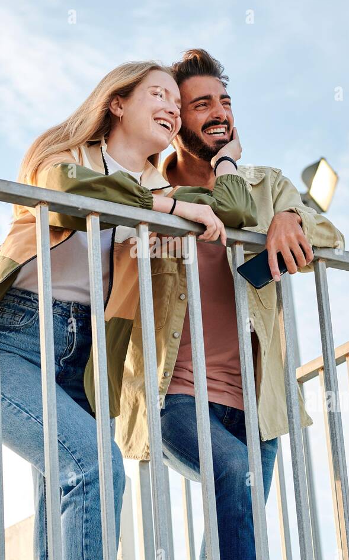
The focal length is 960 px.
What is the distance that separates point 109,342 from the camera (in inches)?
105

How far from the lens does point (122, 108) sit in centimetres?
293

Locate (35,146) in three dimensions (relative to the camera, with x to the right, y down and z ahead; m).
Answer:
(-0.40, -0.38, 2.73)

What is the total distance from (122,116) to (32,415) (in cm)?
104

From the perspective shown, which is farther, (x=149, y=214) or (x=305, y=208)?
(x=305, y=208)

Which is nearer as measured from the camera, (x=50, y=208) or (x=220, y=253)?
(x=50, y=208)

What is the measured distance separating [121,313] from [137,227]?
0.43 m

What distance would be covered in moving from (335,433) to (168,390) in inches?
24.0

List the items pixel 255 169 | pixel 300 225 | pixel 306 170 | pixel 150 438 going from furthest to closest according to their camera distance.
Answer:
pixel 306 170 → pixel 255 169 → pixel 300 225 → pixel 150 438

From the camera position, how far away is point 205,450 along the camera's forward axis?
224 cm

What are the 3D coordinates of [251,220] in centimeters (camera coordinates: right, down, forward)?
(21, -16, 262)

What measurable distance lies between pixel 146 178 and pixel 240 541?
1.09m

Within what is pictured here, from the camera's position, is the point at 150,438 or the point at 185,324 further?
the point at 185,324

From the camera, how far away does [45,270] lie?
6.90 ft

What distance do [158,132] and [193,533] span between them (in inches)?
61.9

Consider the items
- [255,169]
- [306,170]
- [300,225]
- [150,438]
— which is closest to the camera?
[150,438]

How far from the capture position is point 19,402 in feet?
7.63

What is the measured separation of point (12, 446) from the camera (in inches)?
93.2

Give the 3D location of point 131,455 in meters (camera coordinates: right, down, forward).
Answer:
(-0.14, 0.56, 3.07)

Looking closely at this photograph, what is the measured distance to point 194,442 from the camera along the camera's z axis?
285cm

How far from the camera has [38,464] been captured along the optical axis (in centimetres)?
235

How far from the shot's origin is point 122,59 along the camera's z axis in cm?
304

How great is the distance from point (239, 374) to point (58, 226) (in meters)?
0.91
